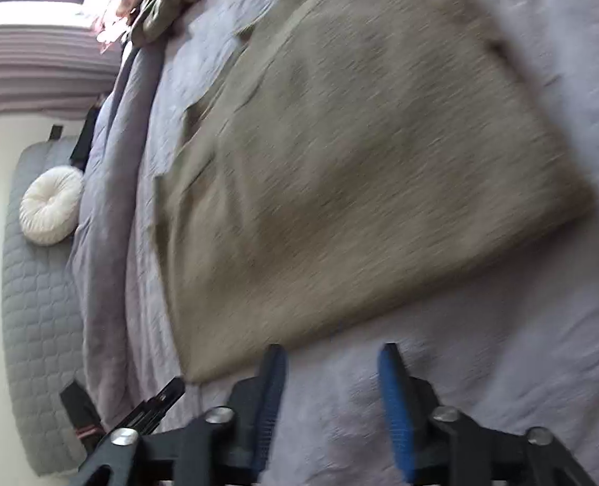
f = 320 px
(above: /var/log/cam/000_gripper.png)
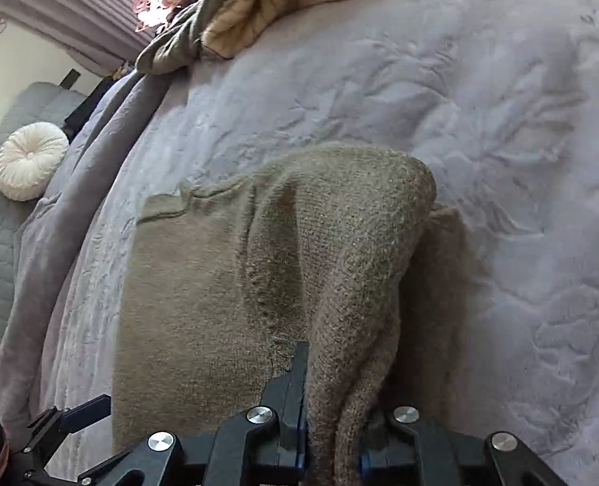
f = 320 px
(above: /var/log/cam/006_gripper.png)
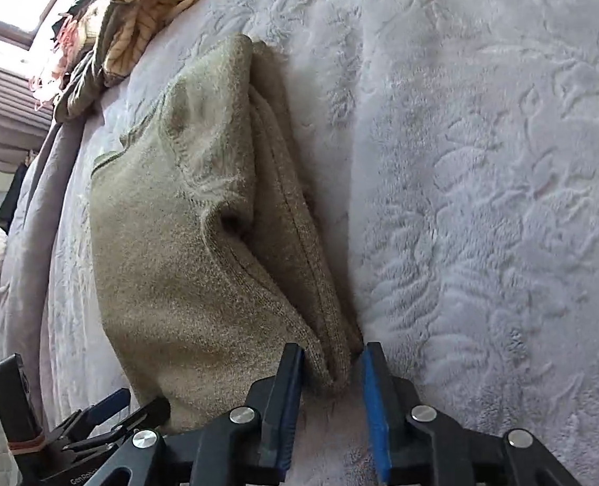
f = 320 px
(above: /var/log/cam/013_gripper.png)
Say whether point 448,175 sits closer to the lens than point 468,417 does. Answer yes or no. No.
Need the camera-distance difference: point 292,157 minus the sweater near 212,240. 3.7 centimeters.
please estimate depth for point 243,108 18.0 centimeters.
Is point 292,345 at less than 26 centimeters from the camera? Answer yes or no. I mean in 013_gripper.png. Yes.
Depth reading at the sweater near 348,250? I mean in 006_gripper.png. 9.1 centimeters.
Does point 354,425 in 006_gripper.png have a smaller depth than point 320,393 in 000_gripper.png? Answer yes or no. Yes.
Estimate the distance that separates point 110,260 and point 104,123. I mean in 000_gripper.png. 97.0 centimeters.
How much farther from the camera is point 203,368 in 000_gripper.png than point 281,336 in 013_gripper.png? 19.6 centimeters.
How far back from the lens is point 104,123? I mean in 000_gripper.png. 119.6 centimeters.
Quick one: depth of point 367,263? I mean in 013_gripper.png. 14.1 centimeters.
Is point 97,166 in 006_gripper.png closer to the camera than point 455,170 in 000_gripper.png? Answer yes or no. No.
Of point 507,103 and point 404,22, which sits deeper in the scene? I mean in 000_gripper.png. Point 404,22.
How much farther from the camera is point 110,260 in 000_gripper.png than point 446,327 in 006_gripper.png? 49.0 centimeters.
